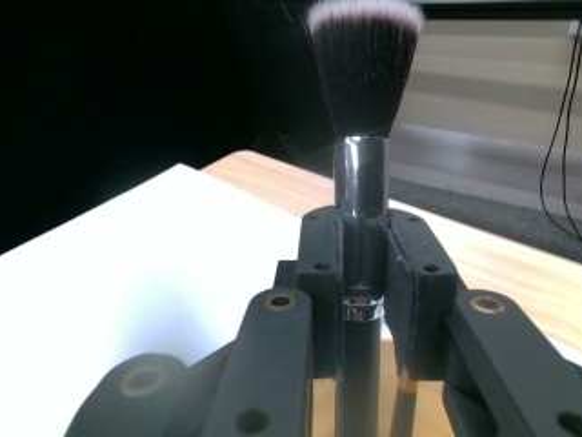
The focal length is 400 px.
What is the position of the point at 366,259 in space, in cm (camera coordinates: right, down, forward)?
(1.9, 1.0, 9.6)

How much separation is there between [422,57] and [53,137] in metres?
1.17

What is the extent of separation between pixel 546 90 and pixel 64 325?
1342 mm

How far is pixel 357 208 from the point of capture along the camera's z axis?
9.5 cm

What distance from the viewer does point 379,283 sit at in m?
0.10

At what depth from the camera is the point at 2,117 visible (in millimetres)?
722

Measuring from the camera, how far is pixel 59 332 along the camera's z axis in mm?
339

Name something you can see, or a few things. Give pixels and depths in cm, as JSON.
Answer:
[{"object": "upright makeup brush", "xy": [362, 137], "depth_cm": 8.9}]

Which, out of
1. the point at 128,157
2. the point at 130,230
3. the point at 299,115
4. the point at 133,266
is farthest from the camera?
the point at 299,115

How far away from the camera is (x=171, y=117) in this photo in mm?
967

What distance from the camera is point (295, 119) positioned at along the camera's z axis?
126.1 centimetres

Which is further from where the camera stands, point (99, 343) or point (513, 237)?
point (513, 237)

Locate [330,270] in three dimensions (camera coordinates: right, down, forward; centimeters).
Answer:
(0.8, 1.0, 7.6)

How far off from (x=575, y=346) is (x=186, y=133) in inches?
36.70

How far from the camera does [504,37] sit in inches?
45.30

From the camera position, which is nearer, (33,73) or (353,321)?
(353,321)

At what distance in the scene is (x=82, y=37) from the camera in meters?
0.78

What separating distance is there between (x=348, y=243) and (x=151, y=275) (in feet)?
1.04
